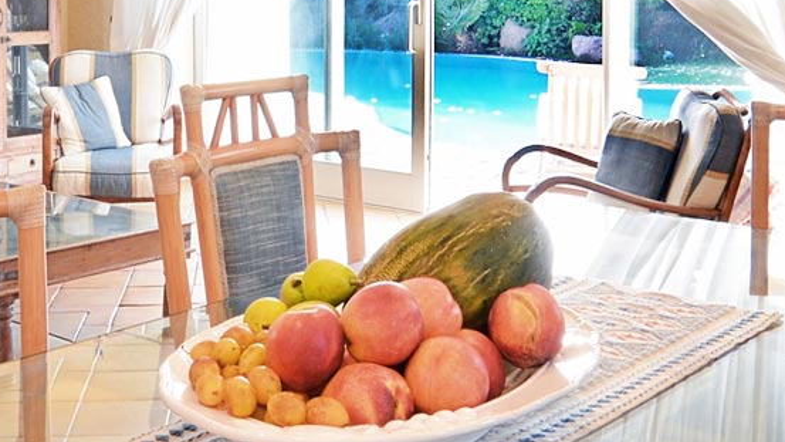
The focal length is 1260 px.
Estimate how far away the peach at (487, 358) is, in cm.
129.8
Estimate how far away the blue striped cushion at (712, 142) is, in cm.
375.8
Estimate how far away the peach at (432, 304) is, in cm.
127.7
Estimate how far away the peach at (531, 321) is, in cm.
133.4
